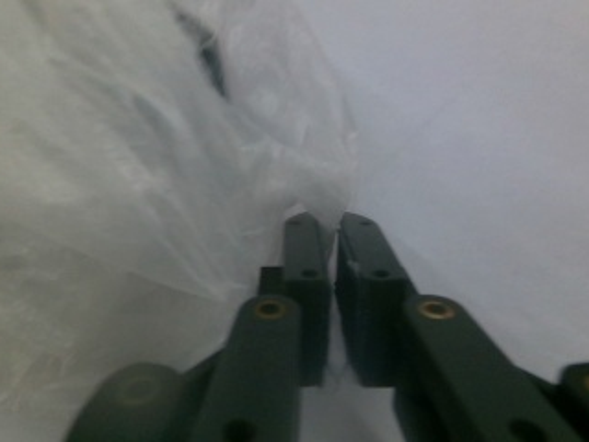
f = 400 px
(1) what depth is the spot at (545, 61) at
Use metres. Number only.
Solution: 0.191
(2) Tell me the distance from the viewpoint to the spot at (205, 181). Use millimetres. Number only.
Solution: 150
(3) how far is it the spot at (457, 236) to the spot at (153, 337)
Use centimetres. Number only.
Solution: 11.1
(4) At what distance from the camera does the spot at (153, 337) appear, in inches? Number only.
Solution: 5.0
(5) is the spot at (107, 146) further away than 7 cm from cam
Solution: yep
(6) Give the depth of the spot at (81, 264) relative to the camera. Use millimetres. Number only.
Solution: 128
